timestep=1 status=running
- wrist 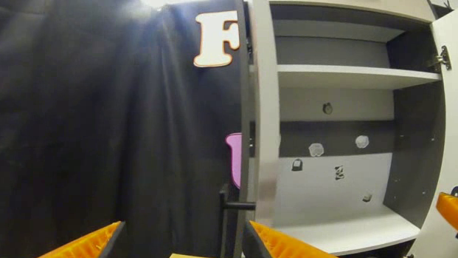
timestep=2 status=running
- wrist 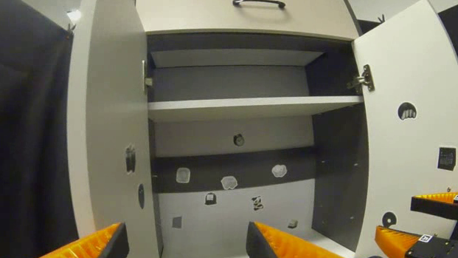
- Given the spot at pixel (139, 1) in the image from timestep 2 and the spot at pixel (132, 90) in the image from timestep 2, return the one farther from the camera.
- the spot at pixel (139, 1) in the image from timestep 2
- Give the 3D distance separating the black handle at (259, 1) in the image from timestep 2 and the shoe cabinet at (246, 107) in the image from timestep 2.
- 26.2 centimeters
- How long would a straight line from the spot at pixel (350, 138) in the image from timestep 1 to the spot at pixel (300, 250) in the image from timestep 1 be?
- 65.4 centimeters
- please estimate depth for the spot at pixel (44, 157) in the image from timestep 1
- 44.6 centimeters
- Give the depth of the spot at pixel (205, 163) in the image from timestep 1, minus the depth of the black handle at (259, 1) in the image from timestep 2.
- 63.7 centimeters
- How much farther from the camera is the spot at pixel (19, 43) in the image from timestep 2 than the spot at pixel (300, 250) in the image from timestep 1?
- 41.0 centimeters
